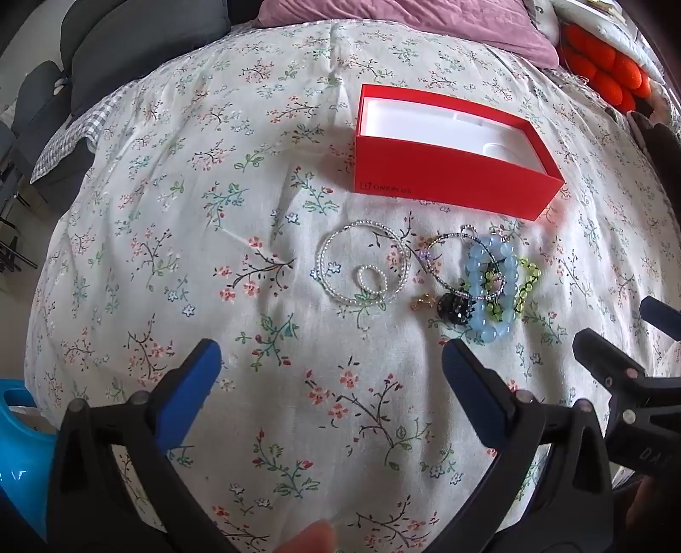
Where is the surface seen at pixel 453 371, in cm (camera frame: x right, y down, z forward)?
(5.3, 4.4, 9.6)

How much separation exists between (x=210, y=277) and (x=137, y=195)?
0.595 ft

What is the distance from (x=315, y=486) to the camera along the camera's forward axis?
114 mm

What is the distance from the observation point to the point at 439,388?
0.456ft

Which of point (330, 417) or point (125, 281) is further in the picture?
point (125, 281)

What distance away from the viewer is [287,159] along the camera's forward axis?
0.220 meters

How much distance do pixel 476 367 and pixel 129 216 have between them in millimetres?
328

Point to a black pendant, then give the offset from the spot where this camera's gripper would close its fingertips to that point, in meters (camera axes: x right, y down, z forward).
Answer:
[455, 306], offset (0.082, -0.009, 0.024)

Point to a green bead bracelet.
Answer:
(528, 280)

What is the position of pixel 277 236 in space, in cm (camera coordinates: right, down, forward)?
(-3.8, -2.3, 19.0)

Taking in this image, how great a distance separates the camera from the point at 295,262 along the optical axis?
0.591 ft

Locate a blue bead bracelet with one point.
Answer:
(493,289)

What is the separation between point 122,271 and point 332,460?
0.765 feet

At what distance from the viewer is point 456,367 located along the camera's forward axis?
0.093 meters

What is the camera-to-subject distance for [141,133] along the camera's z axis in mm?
326

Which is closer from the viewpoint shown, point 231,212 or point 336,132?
point 231,212

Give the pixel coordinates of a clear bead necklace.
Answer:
[362, 267]

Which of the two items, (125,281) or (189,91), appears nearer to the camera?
(125,281)

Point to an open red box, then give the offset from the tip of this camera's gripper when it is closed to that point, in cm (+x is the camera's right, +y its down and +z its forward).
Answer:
(447, 169), offset (8.7, -10.6, 3.8)

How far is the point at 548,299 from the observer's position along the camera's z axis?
0.155 meters

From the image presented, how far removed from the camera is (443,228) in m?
0.186

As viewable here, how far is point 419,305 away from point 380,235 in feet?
0.189
